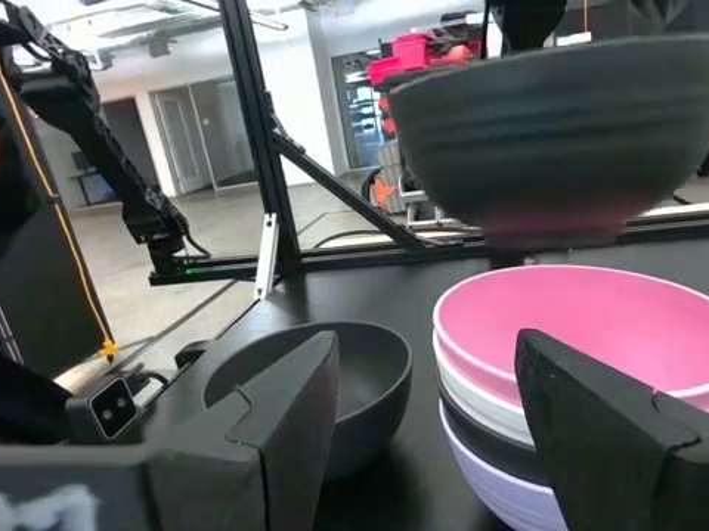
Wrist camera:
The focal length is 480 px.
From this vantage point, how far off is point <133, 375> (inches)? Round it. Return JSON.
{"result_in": 18}
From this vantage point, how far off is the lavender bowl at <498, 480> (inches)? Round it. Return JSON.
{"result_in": 8}
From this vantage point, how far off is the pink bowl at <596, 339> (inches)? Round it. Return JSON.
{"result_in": 11}
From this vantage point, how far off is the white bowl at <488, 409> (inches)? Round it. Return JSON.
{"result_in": 8}
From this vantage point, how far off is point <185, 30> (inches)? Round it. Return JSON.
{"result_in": 188}
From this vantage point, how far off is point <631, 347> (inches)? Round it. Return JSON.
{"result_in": 11}
